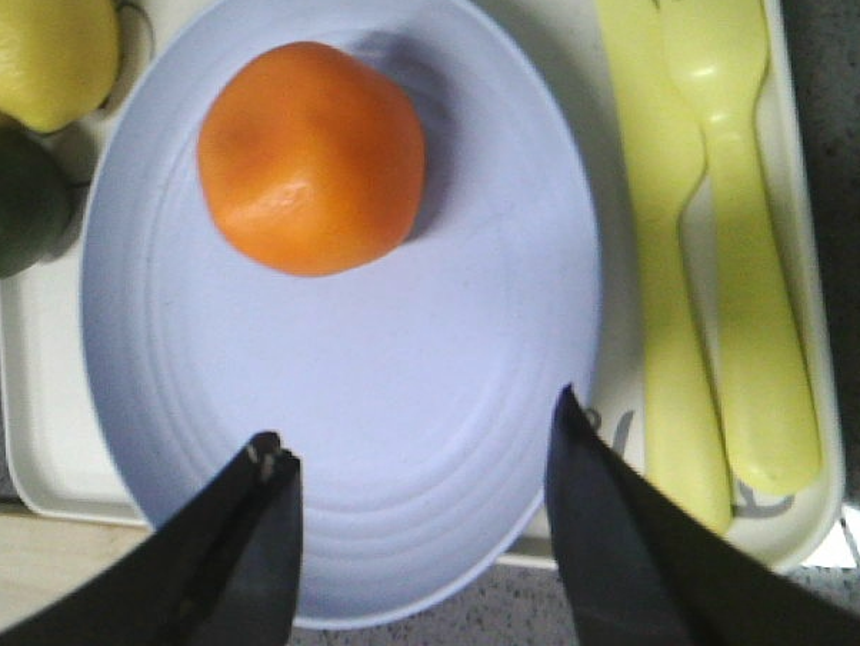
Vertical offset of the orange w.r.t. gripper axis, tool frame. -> 4 centimetres up
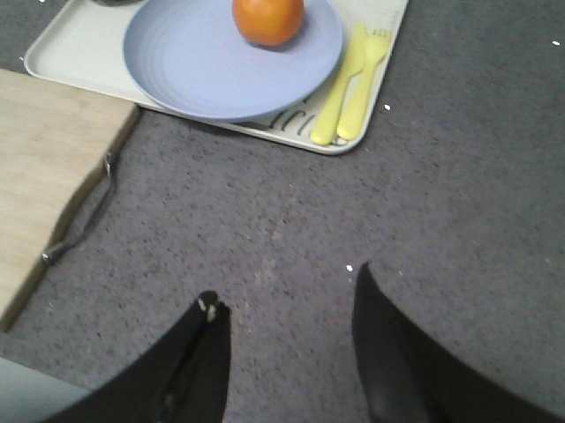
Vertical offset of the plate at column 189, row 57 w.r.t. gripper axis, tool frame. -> 5 centimetres up
